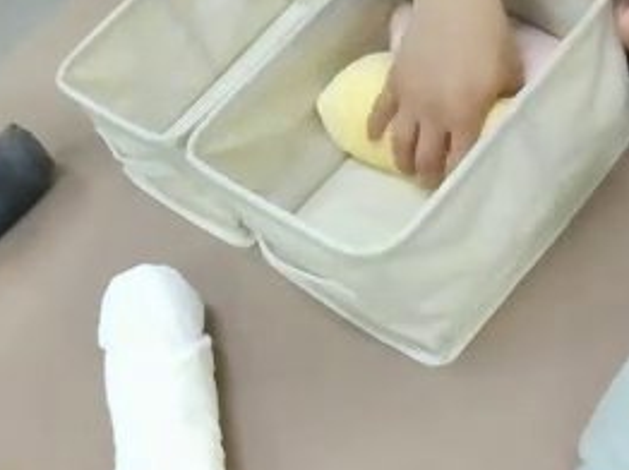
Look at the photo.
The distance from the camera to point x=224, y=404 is 67 cm.
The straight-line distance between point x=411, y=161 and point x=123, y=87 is 36 cm.
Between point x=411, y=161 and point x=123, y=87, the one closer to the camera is point x=411, y=161.
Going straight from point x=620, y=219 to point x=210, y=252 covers 35 cm.
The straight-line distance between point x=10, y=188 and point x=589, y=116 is 60 cm.
